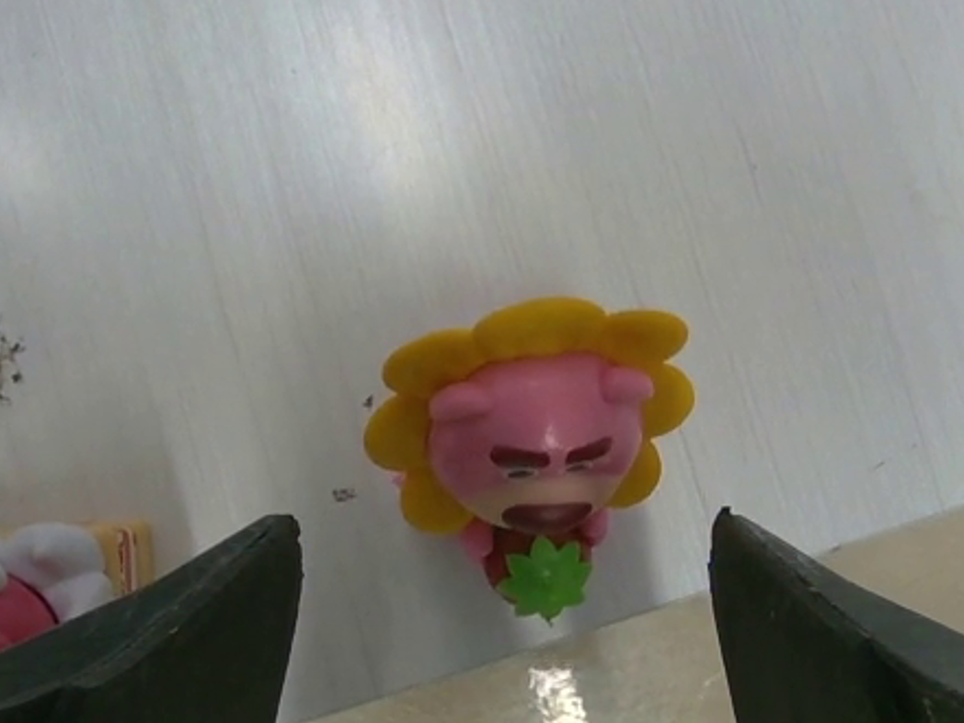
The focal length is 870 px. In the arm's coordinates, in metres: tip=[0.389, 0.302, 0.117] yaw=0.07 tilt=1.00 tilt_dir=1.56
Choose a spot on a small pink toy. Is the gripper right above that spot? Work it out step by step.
Small pink toy: pixel (524, 417)
Going straight down, the gripper lands at: (502, 533)
Offset right in the image ≈ 0.001 m
Offset up in the image ≈ 0.017 m
Image right, in the arm's axes = (cos(yaw), sin(yaw)) = (cos(0.07), sin(0.07)) = (0.998, 0.070)
Image up, in the arm's axes = (-sin(yaw), cos(yaw)) = (-0.070, 0.998)
Move = offset right · image right + offset up · image up = 0.001 · (0.998, 0.070) + 0.017 · (-0.070, 0.998) = (0.000, 0.017) m
New position = tip + move = (0.389, 0.302) + (0.000, 0.017) = (0.389, 0.319) m
Length of the move = √(0.000² + 0.017²) = 0.017 m
Lined up (within 0.02 m)? 0.017 < 0.02, so yes
